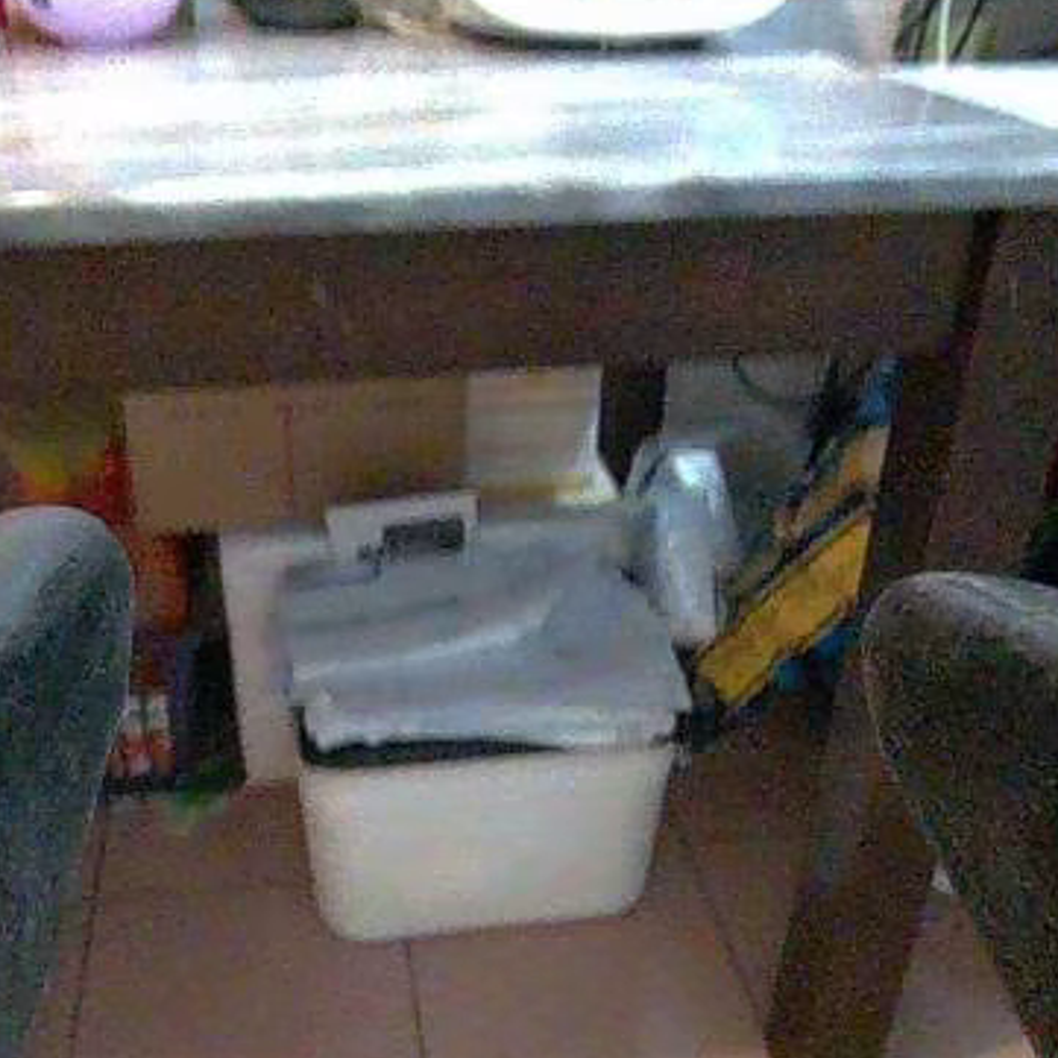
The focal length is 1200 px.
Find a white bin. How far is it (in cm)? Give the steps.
Location: (508, 839)
Edges: (309, 853), (655, 833)
Apparent size = sqrt((655 - 309)^2 + (853 - 833)^2) = 347 px
Actual size: about 28.9 cm
Depth = focal length * actual size / apparent size = 1200 * 28.9 / 347 = 99.9 cm
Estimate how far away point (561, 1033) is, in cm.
95.4
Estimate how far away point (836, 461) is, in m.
0.979
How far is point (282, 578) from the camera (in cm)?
107.5
